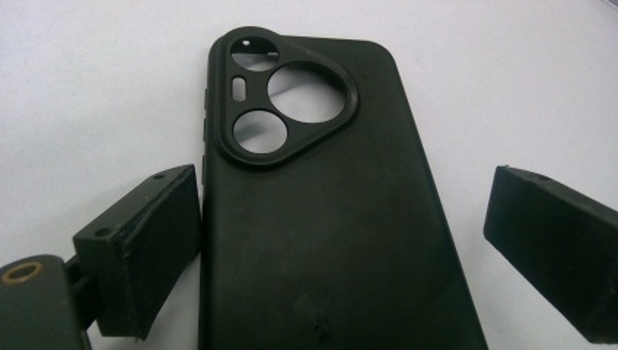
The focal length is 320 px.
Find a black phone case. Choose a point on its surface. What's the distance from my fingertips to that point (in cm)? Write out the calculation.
Where the fingertips would meet: at (337, 180), depth ≈ 11.2 cm
Black phone case: at (333, 273), depth ≈ 9.2 cm
Forward = object depth - fingertip depth = 9.2 - 11.2 = -2.0 cm
Right of the fingertips ≈ -0.3 cm
Down from the fingertips ≈ 2.7 cm
Distance = sqrt(forward^2 + right^2 + down^2) = sqrt((-2.0)^2 + (-0.3)^2 + 2.7^2) = 3.4 cm
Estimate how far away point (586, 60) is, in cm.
18.0
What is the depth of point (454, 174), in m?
0.127
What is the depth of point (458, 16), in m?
0.181
